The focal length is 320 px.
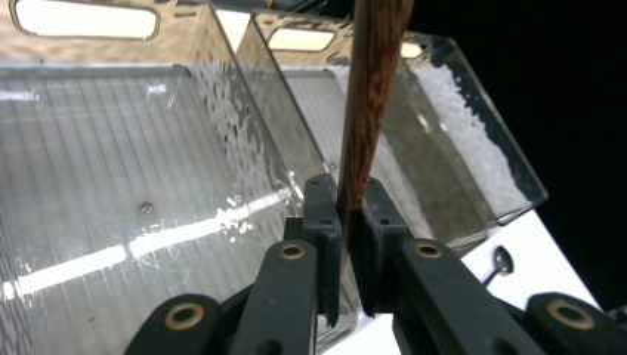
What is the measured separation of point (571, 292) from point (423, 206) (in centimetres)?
33.4

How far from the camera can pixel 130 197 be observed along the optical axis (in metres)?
0.229

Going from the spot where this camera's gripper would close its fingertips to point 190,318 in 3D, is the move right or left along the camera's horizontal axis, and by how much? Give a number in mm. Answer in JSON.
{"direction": "left", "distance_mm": 31}

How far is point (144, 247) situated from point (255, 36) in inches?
7.32

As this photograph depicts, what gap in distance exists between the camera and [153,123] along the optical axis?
0.262 m

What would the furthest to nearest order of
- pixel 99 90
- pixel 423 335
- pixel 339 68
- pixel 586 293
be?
1. pixel 586 293
2. pixel 339 68
3. pixel 99 90
4. pixel 423 335

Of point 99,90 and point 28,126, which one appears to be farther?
point 99,90

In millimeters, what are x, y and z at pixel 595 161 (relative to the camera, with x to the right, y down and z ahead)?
(504, -28, 569)

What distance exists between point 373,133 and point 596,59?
0.695m

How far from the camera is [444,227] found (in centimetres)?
33.9

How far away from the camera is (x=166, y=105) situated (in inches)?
10.81

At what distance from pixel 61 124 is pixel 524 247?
57.2 centimetres

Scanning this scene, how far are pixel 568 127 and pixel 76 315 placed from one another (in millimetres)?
752

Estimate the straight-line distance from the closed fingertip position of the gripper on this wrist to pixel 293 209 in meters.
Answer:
0.110

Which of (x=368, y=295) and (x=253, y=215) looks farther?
(x=253, y=215)

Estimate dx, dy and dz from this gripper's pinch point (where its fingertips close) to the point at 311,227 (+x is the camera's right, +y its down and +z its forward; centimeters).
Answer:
(-1.0, 0.5, -3.4)

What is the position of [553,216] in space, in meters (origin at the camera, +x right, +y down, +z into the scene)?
(0.477, 0.077, 0.631)

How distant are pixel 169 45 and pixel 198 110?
0.059m

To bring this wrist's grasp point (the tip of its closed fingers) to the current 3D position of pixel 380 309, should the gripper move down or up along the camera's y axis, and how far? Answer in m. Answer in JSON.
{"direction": "down", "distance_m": 0.025}

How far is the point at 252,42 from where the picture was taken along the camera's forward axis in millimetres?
271

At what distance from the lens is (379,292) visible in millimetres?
78

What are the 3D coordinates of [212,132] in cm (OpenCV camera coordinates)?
(-9.0, -4.1, 28.6)

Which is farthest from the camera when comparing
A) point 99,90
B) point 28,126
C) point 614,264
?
point 614,264

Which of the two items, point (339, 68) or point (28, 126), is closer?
point (28, 126)

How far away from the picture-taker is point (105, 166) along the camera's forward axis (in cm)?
23.0

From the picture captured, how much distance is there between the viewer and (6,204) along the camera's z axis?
0.193 metres

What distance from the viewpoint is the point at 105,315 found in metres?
0.194
